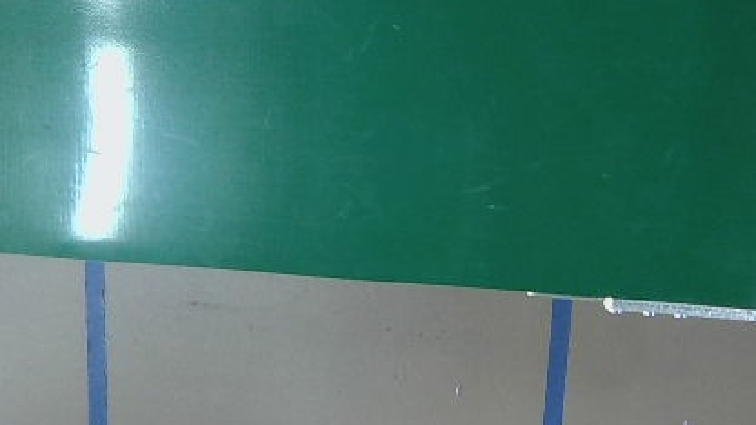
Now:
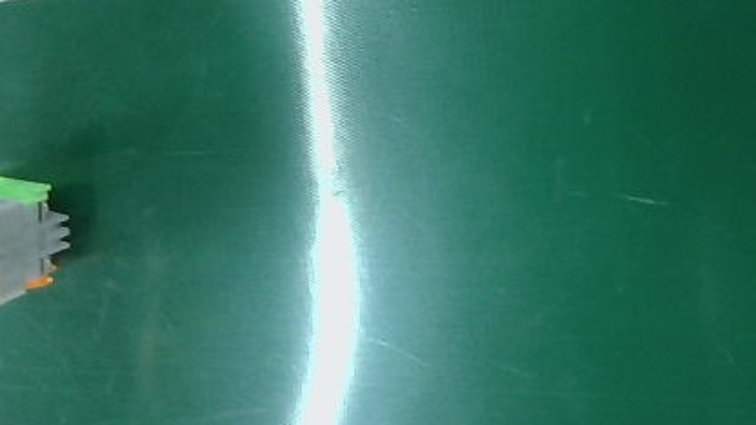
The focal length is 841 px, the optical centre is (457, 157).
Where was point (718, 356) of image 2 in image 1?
[490, 206]
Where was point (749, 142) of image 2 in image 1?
[521, 67]
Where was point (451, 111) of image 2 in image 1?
[329, 26]
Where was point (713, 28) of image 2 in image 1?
out of view
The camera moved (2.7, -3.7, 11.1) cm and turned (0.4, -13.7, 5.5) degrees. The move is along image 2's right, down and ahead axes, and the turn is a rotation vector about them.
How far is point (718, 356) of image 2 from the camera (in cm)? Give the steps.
In image 1: (490, 206)
Lens distortion: small
Without the rotation = (490, 206) rotated by (-0.4, 13.7, -5.5) degrees = (702, 201)
Disparity in y = 201 - 356 = -155 px
Pixels from centre = 201 - 157 = 44 px
Depth = (focal length * move down - pixels from centre * move ahead) / disparity = (841 * (-3.7) - 44 * 11.1) / (-155) = (-3111.7 - 488.4) / (-155) = -3600.1 / (-155) = 23.2 cm
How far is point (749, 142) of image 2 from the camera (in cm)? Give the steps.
In image 1: (521, 67)
Lens distortion: small
Without the rotation = (521, 67) rotated by (-0.4, 13.7, -5.5) degrees = (721, 53)
Disparity in y = 53 - 142 = -89 px
Pixels from centre = 53 - 157 = -104 px
Depth = (focal length * move down - pixels from centre * move ahead) / disparity = (841 * (-3.7) - (-104) * 11.1) / (-89) = (-3111.7 - (-1154.4)) / (-89) = -1957.3 / (-89) = 22.0 cm
